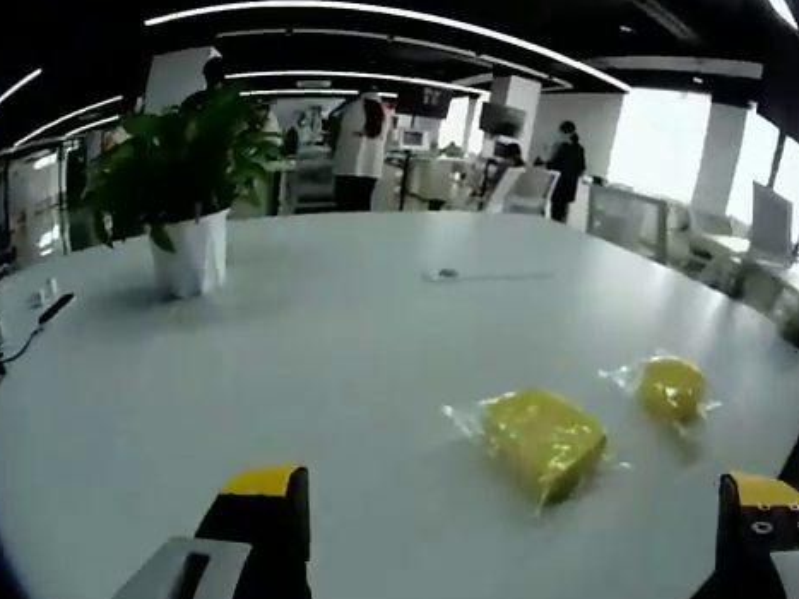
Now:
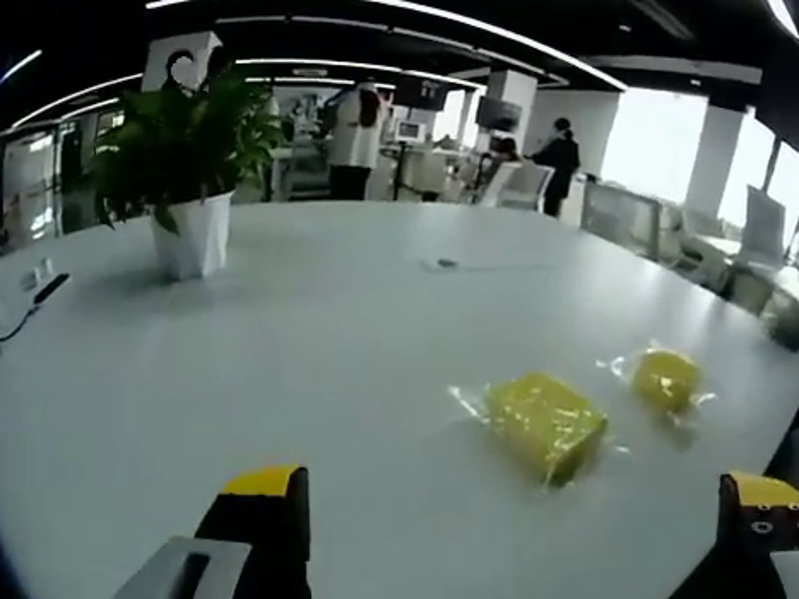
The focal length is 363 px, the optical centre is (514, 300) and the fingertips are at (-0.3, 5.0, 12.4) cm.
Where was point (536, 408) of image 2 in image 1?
[531, 427]
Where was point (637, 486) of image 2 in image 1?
[639, 504]
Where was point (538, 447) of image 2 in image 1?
[533, 467]
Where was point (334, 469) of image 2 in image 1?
[330, 485]
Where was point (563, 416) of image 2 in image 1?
[560, 434]
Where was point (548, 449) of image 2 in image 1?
[542, 470]
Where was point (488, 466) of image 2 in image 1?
[484, 486]
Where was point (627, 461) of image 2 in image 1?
[629, 477]
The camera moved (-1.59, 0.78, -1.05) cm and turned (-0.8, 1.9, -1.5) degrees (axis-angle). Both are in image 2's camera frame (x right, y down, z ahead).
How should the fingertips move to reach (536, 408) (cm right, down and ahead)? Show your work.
Match in image 1: (531, 427)
Lens distortion: small
Without the rotation = (531, 427) rotated by (0.8, -1.9, 1.5) degrees = (516, 421)
Disparity in x = 516 - 536 = -20 px
Pixels from centre = 516 - 514 = 2 px
Depth = (focal length · move right - pixels from centre · move ahead) / disparity = (363 · (-1.59) - 2 · (-1.05)) / (-20) = (-577.17 - (-2.1)) / (-20) = -575.07 / (-20) = 28.8 cm
Right of the camera ≈ 1.8 cm
Down from the camera ≈ 8.8 cm
From the fingertips = (right, down, depth) - fingertips = (1.8, 8.8, 28.8) - (-0.3, 5.0, 12.4) = (2.1, 3.8, 16.4) cm
Between the fingers? no
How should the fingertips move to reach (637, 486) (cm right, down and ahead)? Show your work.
Match in image 1: (639, 504)
Lens distortion: large, but it mostly cancels out here
Without the rotation = (639, 504) rotated by (0.8, -1.9, 1.5) degrees = (620, 498)
Disparity in x = 620 - 637 = -17 px
Pixels from centre = 620 - 514 = 106 px
Depth = (focal length · move right - pixels from centre · move ahead) / disparity = (363 · (-1.59) - 106 · (-1.05)) / (-17) = (-577.17 - (-111.3)) / (-17) = -465.87 / (-17) = 27.4 cm
Right of the camera ≈ 10.7 cm
Down from the camera ≈ 16.2 cm
From the fingertips = (right, down, depth) - fingertips = (10.7, 16.2, 27.4) - (-0.3, 5.0, 12.4) = (11.0, 11.2, 15.0) cm
Between the fingers? no
